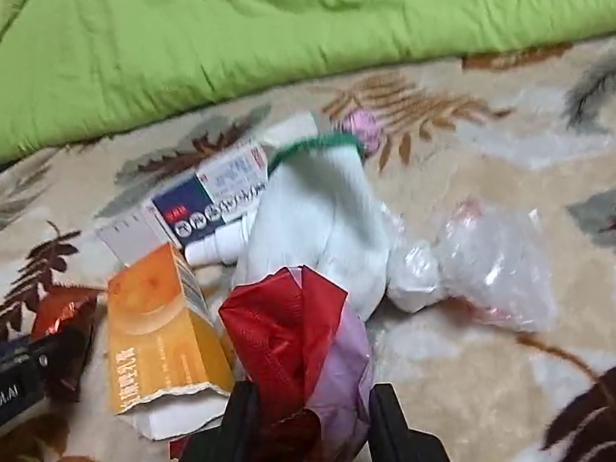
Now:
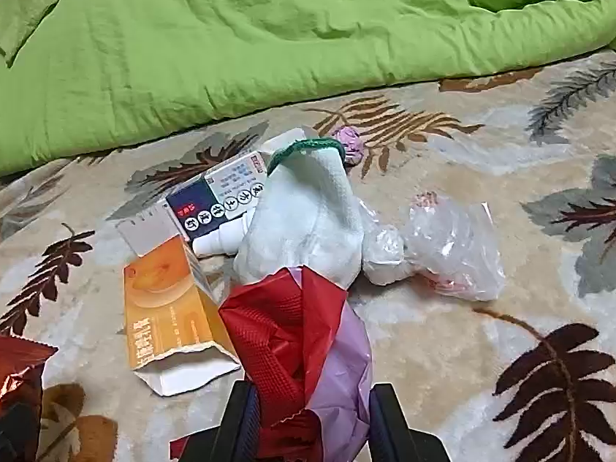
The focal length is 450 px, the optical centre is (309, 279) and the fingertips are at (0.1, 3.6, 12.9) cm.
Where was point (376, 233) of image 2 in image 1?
[405, 252]
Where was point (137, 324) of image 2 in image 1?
[120, 354]
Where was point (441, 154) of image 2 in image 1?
[473, 145]
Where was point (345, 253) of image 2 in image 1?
[367, 277]
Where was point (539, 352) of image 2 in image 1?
[593, 396]
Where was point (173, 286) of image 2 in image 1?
[161, 308]
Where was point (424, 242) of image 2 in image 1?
[465, 266]
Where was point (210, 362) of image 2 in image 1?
[204, 402]
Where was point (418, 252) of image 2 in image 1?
[455, 276]
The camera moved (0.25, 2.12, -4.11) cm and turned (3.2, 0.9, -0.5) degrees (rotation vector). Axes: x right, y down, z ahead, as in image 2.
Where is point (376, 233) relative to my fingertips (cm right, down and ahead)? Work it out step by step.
Same point in image 1: (405, 252)
Lens distortion: small
Without the rotation = (405, 252) rotated by (-3.2, -0.9, 0.5) degrees = (398, 278)
Shift in y = 278 - 233 = 45 px
Pixels from centre = 278 - 279 = -1 px
Depth = (focal length * move down - pixels from centre * move ahead) / shift = (450 * 2.12 - (-1) * (-4.11)) / 45 = (954 - 4.11) / 45 = 949.89 / 45 = 21.1 cm
Right of the camera = (x - centre x) * depth / focal length = (376 - 309) * 21.1 / 450 = 3.1 cm
Down from the camera = (y - centre y) * depth / focal length = (233 - 279) * 21.1 / 450 = -2.2 cm
Offset = (right, down, depth) - fingertips = (3.1, -2.2, 21.1) - (0.1, 3.6, 12.9) = (3.0, -5.8, 8.2) cm
Between the fingers? no
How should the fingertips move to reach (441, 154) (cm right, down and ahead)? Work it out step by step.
Same point in image 1: (473, 145)
Lens distortion: too large to triangulate
Depth ≈ 29.1 cm
Right of the camera ≈ 9.1 cm
Down from the camera ≈ -8.5 cm
Offset = (right, down, depth) - fingertips = (9.1, -8.5, 29.1) - (0.1, 3.6, 12.9) = (9.0, -12.1, 16.2) cm
Between the fingers? no
